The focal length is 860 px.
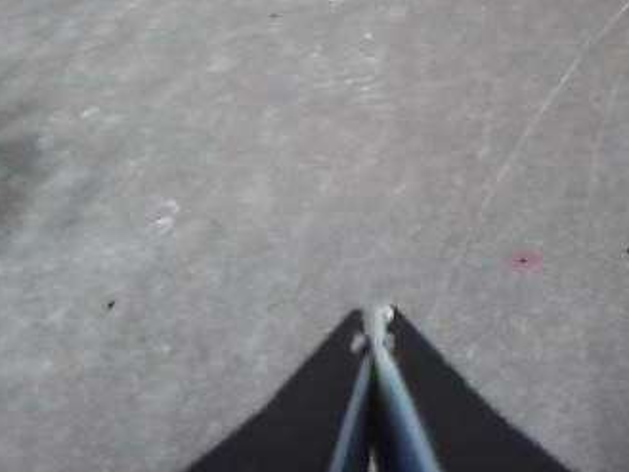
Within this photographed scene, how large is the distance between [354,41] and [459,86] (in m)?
0.087

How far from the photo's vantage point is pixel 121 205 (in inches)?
15.50

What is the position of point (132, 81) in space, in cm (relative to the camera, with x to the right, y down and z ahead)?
(-10.2, -8.8, 48.9)

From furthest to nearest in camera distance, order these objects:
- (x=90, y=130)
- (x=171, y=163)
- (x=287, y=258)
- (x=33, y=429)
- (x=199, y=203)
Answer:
(x=90, y=130), (x=171, y=163), (x=199, y=203), (x=287, y=258), (x=33, y=429)

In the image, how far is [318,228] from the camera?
0.343m

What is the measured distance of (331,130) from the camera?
0.394 metres

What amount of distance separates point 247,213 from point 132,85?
0.160 m

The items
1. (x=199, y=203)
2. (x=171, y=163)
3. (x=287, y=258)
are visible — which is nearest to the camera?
(x=287, y=258)

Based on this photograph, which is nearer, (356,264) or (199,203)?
(356,264)

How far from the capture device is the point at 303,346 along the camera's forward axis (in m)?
0.297

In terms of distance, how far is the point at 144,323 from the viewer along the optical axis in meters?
0.329

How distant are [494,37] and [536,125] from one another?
0.083m

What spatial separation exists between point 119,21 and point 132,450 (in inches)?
13.84

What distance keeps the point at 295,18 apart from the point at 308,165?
15.4cm

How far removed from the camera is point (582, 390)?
9.95 inches

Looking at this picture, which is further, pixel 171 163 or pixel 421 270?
pixel 171 163

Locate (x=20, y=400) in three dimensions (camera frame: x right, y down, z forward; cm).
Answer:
(-10.2, 5.7, 31.6)

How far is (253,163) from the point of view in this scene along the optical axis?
0.392m

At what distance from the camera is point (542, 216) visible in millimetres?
313

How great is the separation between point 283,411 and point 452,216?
0.239 meters

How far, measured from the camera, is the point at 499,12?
44.0 cm

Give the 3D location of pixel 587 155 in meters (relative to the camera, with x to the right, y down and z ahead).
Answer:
(0.107, -0.031, 0.331)

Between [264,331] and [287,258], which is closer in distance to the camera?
[264,331]
